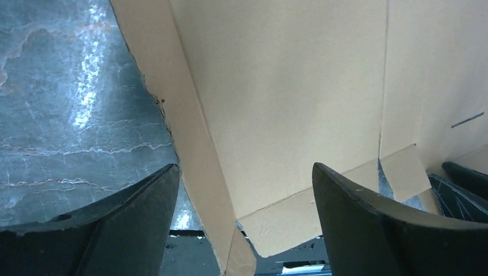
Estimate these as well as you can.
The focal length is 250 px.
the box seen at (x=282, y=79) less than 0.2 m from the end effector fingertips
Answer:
yes
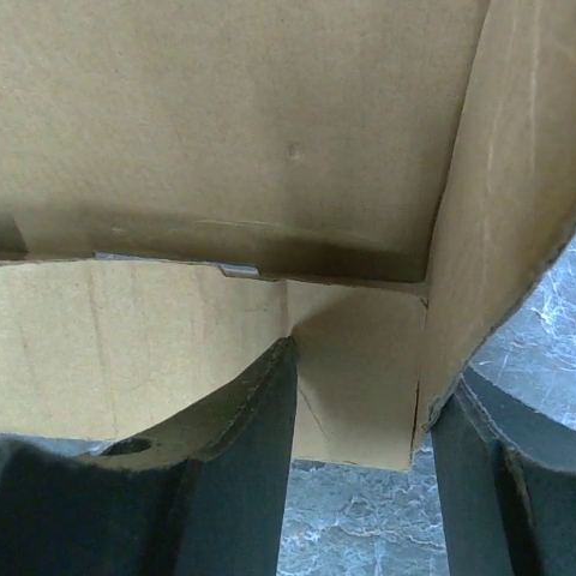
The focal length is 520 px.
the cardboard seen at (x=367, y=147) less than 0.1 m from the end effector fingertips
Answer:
yes
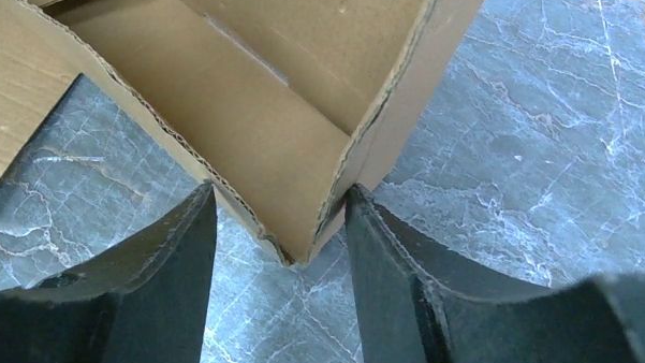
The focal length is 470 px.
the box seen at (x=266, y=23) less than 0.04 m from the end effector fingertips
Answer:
no
